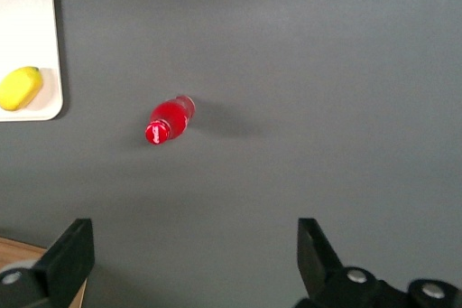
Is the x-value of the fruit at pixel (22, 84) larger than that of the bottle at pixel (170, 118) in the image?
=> no
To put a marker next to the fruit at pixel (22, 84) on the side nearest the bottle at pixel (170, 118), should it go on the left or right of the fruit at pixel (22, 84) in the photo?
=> right
